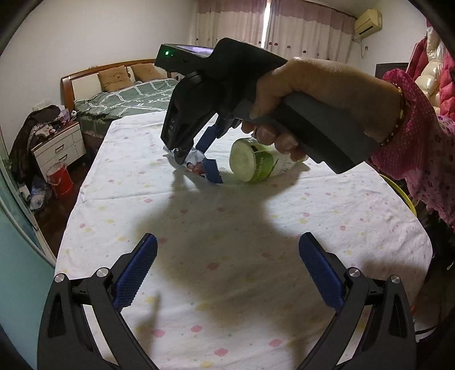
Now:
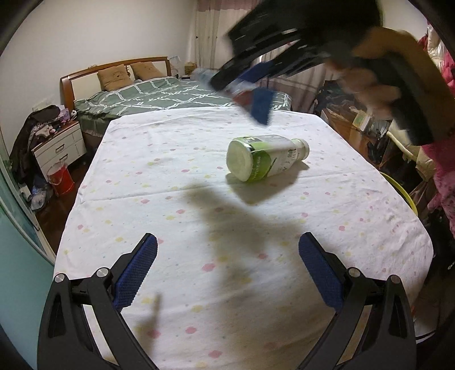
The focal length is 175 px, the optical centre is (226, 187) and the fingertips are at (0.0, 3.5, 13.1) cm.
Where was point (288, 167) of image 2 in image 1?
[290, 168]
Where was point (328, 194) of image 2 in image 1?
[328, 195]
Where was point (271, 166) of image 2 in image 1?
[273, 167]
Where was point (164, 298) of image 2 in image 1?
[168, 297]
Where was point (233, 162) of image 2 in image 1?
[236, 162]
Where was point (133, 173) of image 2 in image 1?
[135, 173]
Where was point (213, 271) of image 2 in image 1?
[217, 270]
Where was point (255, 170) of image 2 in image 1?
[258, 171]
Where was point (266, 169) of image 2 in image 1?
[268, 170]
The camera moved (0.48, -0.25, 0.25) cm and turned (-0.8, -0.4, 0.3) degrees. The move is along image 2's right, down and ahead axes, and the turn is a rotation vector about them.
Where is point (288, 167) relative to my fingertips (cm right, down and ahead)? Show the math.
In image 1: (290, 168)
Lens distortion: small
With the camera's turn undone = (290, 168) rotated by (0.8, 0.4, -0.3) degrees = (291, 165)
Shift in x = 291 - 288 = 3 px, too small to triangulate
Depth by eye ~ 25.6 cm
Right of the camera ~ 9.6 cm
Down from the camera ~ -3.1 cm
Offset = (right, down, depth) - fingertips = (9.6, -3.1, 25.6) - (0.0, 3.5, 13.1) = (9.6, -6.6, 12.5) cm
Between the fingers? no
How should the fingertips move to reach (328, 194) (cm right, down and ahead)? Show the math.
In image 1: (328, 195)
Lens distortion: too large to triangulate
Depth by eye ~ 23.1 cm
Right of the camera ~ 15.4 cm
Down from the camera ~ 1.0 cm
Offset = (right, down, depth) - fingertips = (15.4, 1.0, 23.1) - (0.0, 3.5, 13.1) = (15.4, -2.5, 10.0) cm
Between the fingers? no
